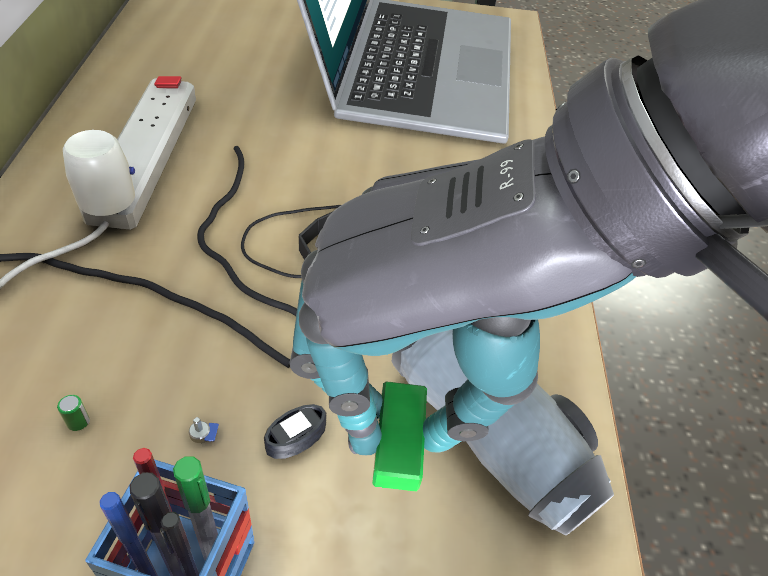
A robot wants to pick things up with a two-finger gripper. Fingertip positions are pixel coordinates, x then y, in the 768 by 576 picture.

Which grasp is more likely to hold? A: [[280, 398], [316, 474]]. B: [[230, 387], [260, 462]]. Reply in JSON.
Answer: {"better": "A", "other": "slips"}

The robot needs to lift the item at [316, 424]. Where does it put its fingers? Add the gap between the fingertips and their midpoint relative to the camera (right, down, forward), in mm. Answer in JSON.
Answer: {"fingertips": [[280, 411], [311, 460]], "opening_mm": 52, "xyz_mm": [-72, 121, 544]}

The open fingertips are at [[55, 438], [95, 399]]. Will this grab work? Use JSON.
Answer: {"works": true}

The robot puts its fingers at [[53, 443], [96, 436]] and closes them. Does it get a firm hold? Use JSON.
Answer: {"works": false, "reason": "slips"}

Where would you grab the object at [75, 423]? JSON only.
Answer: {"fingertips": [[51, 431], [100, 406]]}

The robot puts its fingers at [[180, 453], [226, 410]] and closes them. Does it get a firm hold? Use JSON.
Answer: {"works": true}

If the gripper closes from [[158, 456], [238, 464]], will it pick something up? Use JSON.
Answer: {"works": false, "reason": "misses"}

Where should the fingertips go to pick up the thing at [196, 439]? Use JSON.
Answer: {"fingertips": [[199, 452], [207, 411]]}

